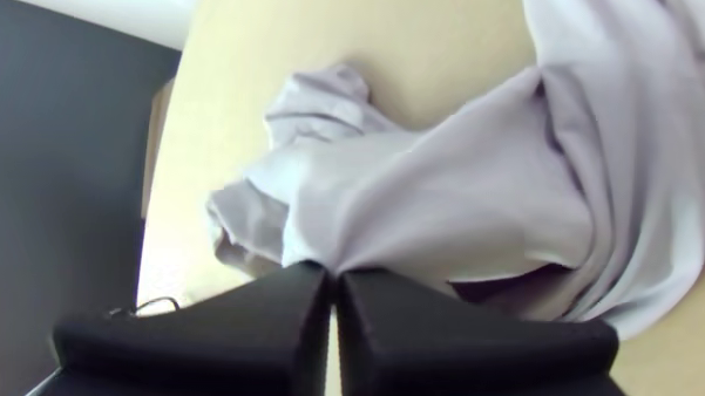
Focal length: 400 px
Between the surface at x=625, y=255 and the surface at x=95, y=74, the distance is 1.656 metres.
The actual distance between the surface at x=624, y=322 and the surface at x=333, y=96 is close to 0.266 metres.
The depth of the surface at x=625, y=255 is 0.183 metres.
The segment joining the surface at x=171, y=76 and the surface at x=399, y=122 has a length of 1.461 metres.
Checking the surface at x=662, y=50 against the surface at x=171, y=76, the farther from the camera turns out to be the surface at x=171, y=76.
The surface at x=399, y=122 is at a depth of 0.314 metres.
